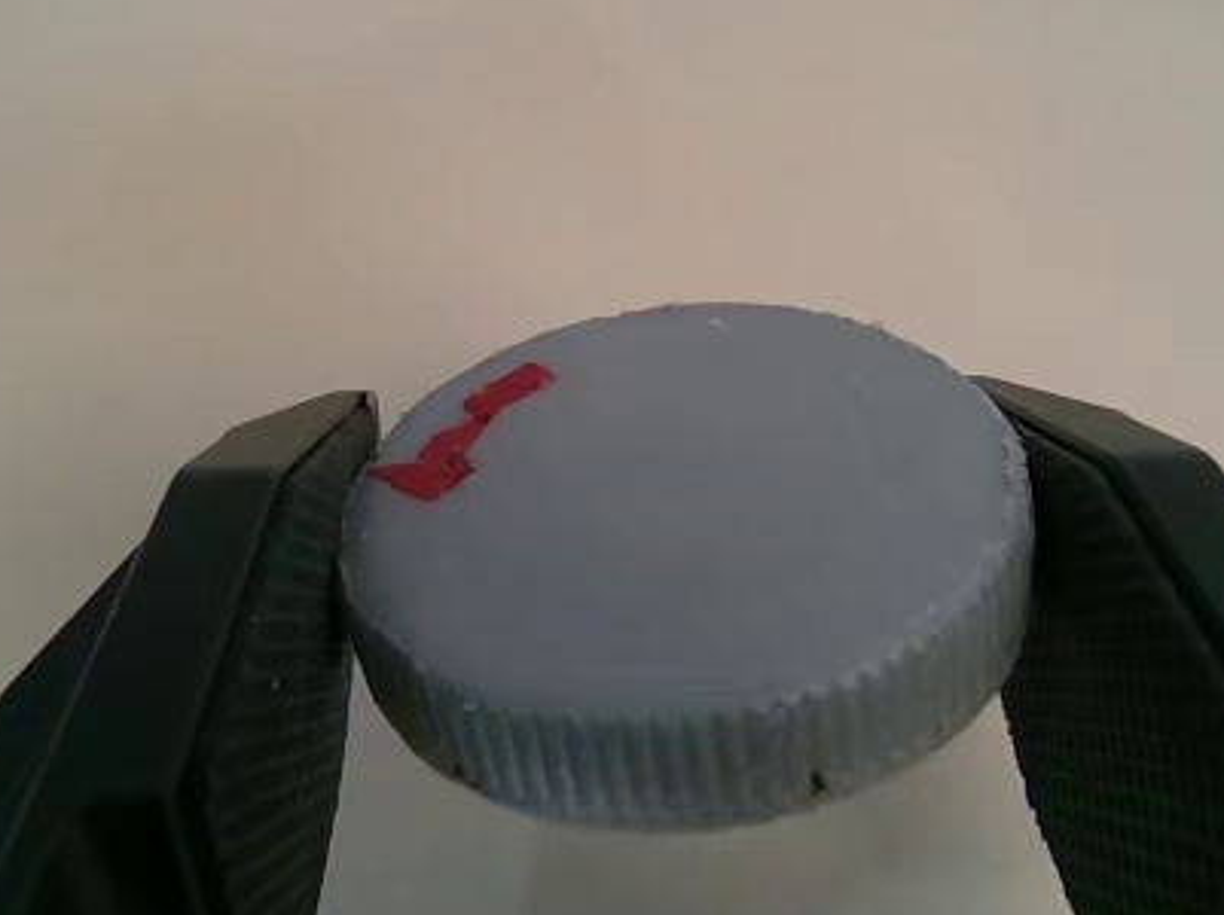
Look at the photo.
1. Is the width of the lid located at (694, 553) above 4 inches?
No.
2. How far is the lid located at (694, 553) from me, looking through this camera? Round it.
Approx. 0.08 metres.
